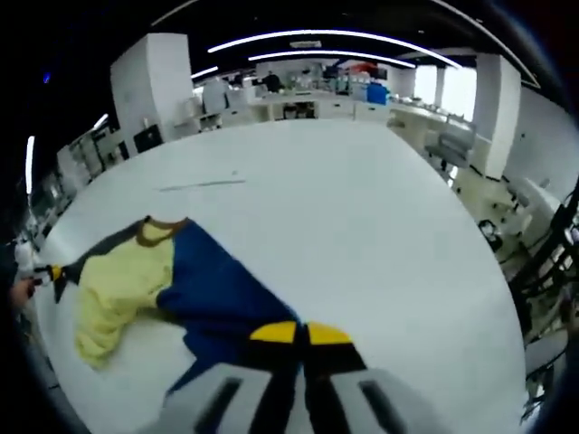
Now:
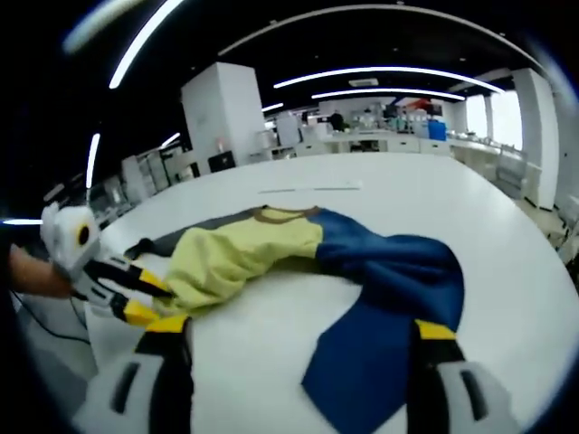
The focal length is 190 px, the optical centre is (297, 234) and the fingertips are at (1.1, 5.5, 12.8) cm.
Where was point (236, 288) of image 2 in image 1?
[113, 340]
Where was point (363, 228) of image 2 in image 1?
[220, 252]
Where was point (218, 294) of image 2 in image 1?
[103, 345]
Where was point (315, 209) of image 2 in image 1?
[184, 222]
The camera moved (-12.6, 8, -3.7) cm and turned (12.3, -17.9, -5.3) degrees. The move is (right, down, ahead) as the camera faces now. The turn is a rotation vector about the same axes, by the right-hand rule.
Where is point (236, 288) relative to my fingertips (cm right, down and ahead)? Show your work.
In image 1: (113, 340)
Lens distortion: too large to triangulate
Estimated depth: about 19.4 cm
Right of the camera: about -6.7 cm
Down from the camera: about 5.9 cm
From the fingertips = (right, down, depth) - fingertips = (-6.7, 5.9, 19.4) - (1.1, 5.5, 12.8) = (-7.8, 0.4, 6.6) cm
Between the fingers? no
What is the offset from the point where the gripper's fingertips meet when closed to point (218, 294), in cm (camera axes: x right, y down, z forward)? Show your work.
In image 1: (103, 345)
Lens distortion: too large to triangulate
Estimated depth: about 18.5 cm
Right of the camera: about -8.5 cm
Down from the camera: about 6.4 cm
From the fingertips = (right, down, depth) - fingertips = (-8.5, 6.4, 18.5) - (1.1, 5.5, 12.8) = (-9.6, 0.9, 5.7) cm
Between the fingers? no
